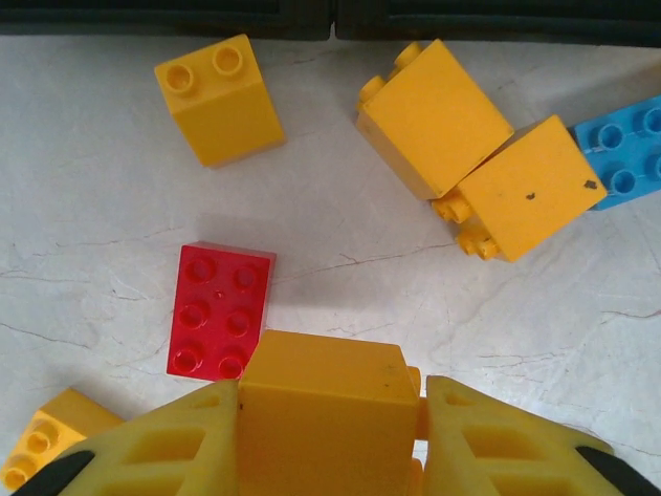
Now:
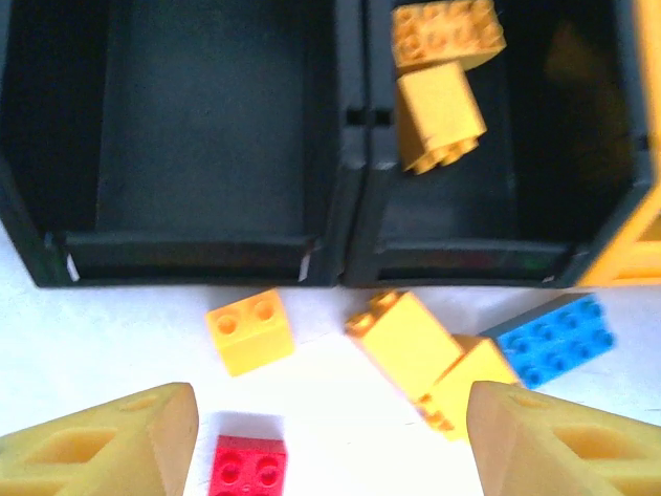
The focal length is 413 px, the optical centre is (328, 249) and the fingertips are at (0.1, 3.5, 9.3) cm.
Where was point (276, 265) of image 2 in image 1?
out of view
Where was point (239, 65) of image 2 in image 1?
out of view
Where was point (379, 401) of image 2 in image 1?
[398, 214]
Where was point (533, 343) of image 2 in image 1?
[630, 135]
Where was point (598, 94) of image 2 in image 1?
out of view
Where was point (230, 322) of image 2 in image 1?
[183, 72]
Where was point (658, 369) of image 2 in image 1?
out of view
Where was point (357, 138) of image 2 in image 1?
out of view
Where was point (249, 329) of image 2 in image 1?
[209, 86]
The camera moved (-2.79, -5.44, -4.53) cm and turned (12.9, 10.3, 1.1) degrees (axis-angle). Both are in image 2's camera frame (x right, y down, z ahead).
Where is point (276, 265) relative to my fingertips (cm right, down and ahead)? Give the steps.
Match in image 1: out of view, so can't triangulate
Depth by eye ~ 17.2 cm
Right of the camera = (x - centre x) * depth / focal length = (276 - 328) * 17.2 / 413 = -2.2 cm
Down from the camera = (y - centre y) * depth / focal length = (265 - 249) * 17.2 / 413 = 0.7 cm
From the fingertips = (right, down, depth) - fingertips = (-2.2, 0.7, 17.2) - (0.1, 3.5, 9.3) = (-2.3, -2.8, 7.9) cm
Is that point where the fingertips would close? no
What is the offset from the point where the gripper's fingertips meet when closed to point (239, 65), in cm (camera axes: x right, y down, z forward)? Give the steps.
Match in image 1: out of view, so can't triangulate
Depth by eye ~ 21.7 cm
Right of the camera = (x - centre x) * depth / focal length = (239 - 328) * 21.7 / 413 = -4.7 cm
Down from the camera = (y - centre y) * depth / focal length = (65 - 249) * 21.7 / 413 = -9.7 cm
From the fingertips = (right, down, depth) - fingertips = (-4.7, -9.7, 21.7) - (0.1, 3.5, 9.3) = (-4.8, -13.2, 12.4) cm
Is that point where the fingertips would close? no
